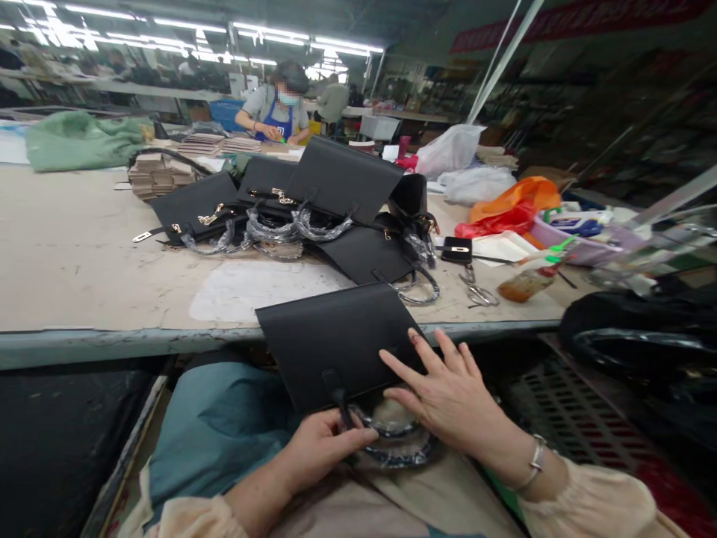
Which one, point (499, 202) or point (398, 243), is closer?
point (398, 243)

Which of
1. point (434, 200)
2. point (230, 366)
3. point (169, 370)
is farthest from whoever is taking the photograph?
point (434, 200)

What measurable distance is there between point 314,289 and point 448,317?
29.6cm

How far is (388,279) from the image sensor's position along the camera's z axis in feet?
1.754

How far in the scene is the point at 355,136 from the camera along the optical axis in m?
4.697

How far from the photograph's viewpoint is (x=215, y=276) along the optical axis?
46.4 centimetres

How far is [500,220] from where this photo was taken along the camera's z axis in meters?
0.866

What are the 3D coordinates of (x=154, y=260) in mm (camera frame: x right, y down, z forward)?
(-463, -27, 457)

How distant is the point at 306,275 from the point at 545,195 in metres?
0.822

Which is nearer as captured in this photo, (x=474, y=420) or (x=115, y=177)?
(x=474, y=420)

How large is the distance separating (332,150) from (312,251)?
0.975 feet

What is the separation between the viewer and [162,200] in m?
0.529

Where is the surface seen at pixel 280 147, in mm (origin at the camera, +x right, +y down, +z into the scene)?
(-499, -1017, 1443)

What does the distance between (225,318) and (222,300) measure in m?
0.051

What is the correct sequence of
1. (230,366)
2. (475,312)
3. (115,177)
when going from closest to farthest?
(230,366)
(475,312)
(115,177)

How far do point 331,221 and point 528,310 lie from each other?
1.804 feet

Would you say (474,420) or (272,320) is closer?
(474,420)

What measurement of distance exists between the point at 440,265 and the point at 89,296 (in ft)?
2.644

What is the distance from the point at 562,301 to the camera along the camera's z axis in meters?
0.689

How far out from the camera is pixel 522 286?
1.959 feet

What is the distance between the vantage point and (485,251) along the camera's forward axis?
2.641 ft

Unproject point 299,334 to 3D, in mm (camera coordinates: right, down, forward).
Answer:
(-84, 124, 314)

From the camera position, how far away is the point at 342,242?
1.775 feet
